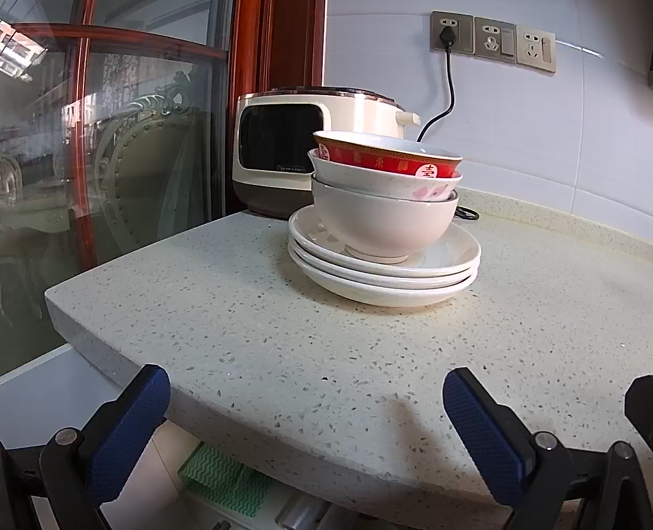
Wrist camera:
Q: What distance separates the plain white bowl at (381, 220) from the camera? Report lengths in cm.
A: About 18.4 centimetres
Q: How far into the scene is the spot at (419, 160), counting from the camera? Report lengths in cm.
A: About 16.2 centimetres
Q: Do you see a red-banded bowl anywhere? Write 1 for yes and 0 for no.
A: 1
